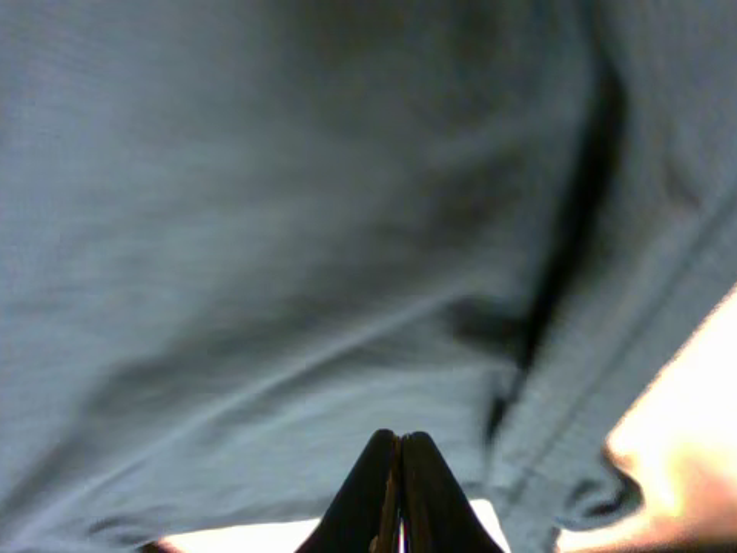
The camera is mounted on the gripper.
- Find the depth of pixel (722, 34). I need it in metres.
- Roughly 0.110 metres from the viewpoint.
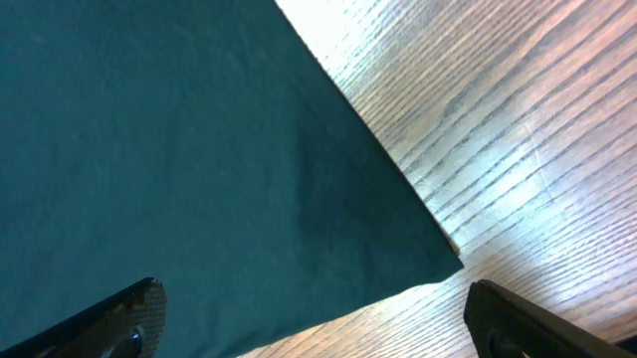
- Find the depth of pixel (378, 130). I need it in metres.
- Roughly 0.184 metres from the viewpoint.
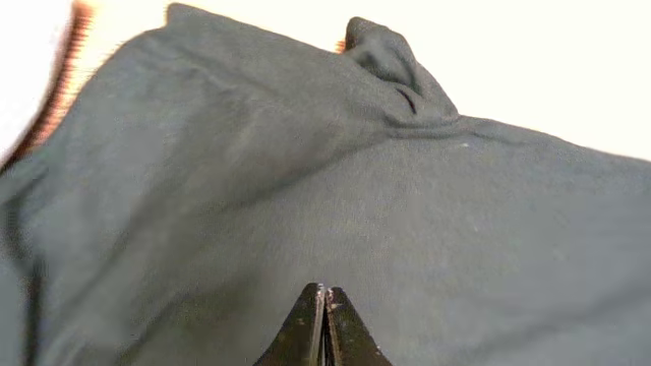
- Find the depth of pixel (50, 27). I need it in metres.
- Roughly 0.186 metres from the viewpoint.
